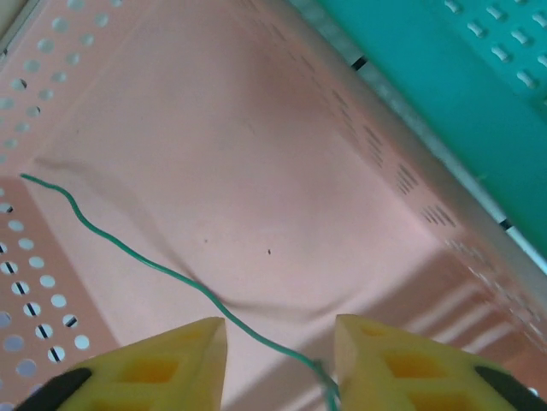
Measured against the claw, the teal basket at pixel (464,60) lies right.
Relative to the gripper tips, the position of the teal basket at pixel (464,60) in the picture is higher.
